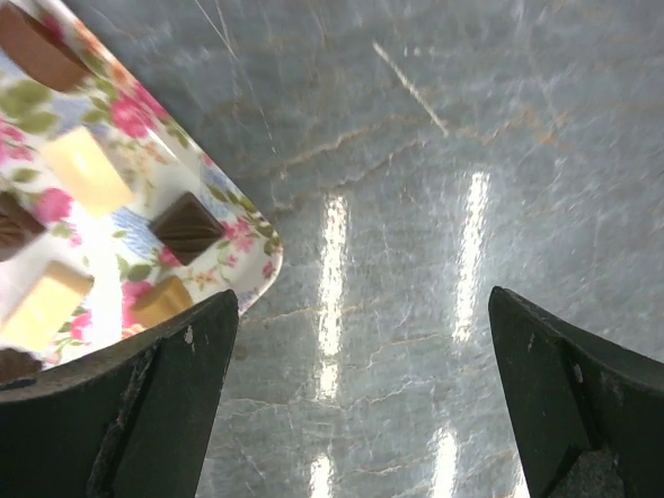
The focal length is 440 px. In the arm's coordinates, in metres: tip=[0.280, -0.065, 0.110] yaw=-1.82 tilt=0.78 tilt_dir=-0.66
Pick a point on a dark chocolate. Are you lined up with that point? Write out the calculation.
Dark chocolate: at (20, 228)
Where the gripper would land, going straight down: (297, 246)
Error right in the image: about -0.120 m
Error up in the image: about 0.020 m
Image right, in the arm's axes = (cos(yaw), sin(yaw)) = (cos(-1.82), sin(-1.82)) = (-0.247, -0.969)
Image up, in the arm's axes = (-sin(yaw), cos(yaw)) = (0.969, -0.247)
Move = error right * image right + error up * image up = -0.120 * (-0.247, -0.969) + 0.020 * (0.969, -0.247) = (0.049, 0.111) m
Goal = tip + move = (0.280, -0.065) + (0.049, 0.111) = (0.329, 0.046) m
Distance to move = sqrt(0.049^2 + 0.111^2) = 0.121 m
Lined up (within 0.02 m)? 0.121 >= 0.02, so no
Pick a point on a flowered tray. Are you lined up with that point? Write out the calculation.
Flowered tray: at (114, 248)
Where the gripper would land, going straight down: (297, 246)
Error right in the image: about -0.088 m
Error up in the image: about 0.006 m
Image right, in the arm's axes = (cos(yaw), sin(yaw)) = (cos(-1.82), sin(-1.82)) = (-0.247, -0.969)
Image up, in the arm's axes = (-sin(yaw), cos(yaw)) = (0.969, -0.247)
Move = error right * image right + error up * image up = -0.088 * (-0.247, -0.969) + 0.006 * (0.969, -0.247) = (0.028, 0.084) m
Goal = tip + move = (0.280, -0.065) + (0.028, 0.084) = (0.308, 0.019) m
Distance to move = sqrt(0.028^2 + 0.084^2) = 0.089 m
Lined up (within 0.02 m)? 0.089 >= 0.02, so no
